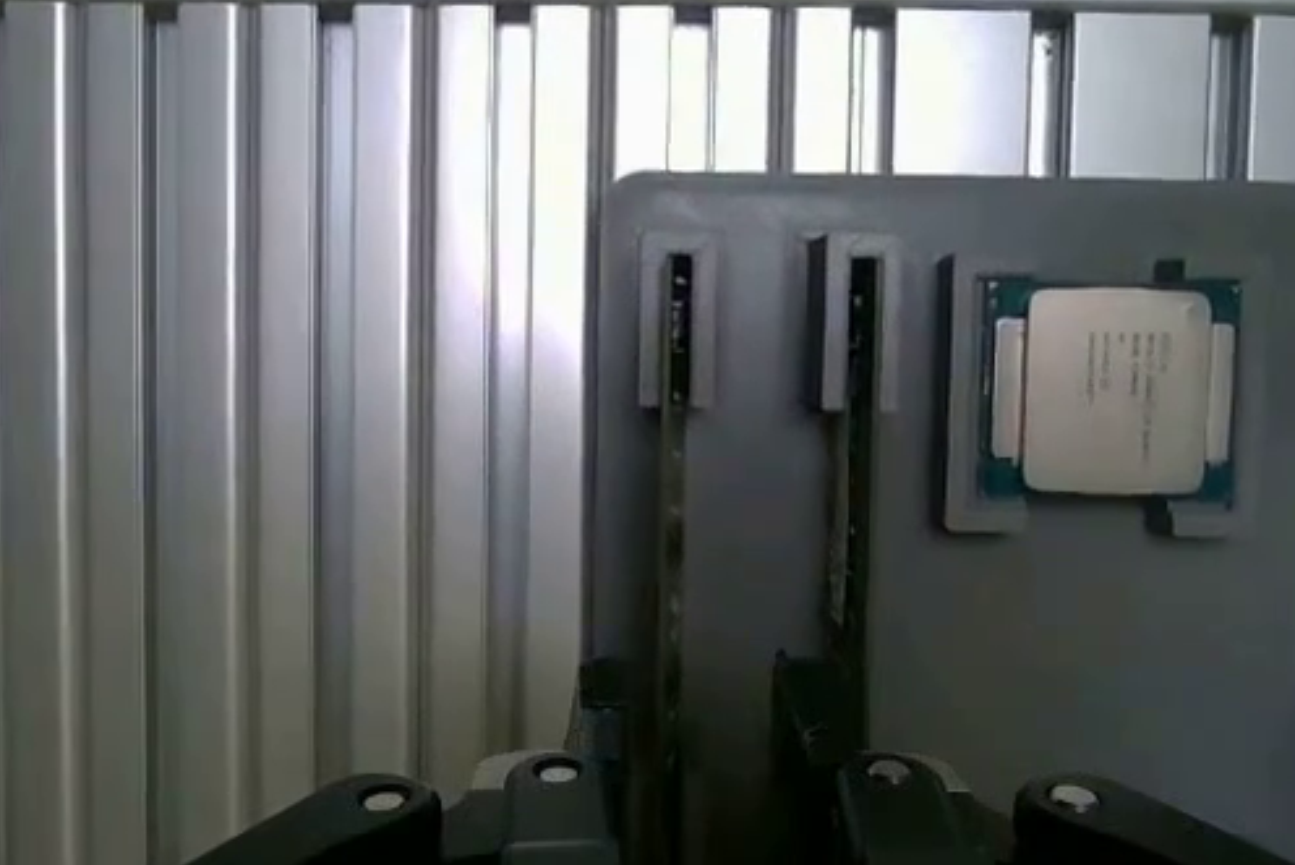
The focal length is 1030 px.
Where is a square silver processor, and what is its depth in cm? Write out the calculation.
Location: (1116, 375)
Edge pixels: (992, 387), (1229, 395)
Size in the image = sqrt((1229 - 992)**2 + (395 - 387)**2) = 237 px
Physical size ~ 4.9 cm
Distance = focal length * physical size / size in the image = 1030 * 4.9 / 237 = 21.3 cm
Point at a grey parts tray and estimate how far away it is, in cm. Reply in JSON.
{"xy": [1121, 649], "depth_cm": 22.3}
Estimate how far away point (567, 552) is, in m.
0.230
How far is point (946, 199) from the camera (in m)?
0.220
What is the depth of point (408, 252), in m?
0.229
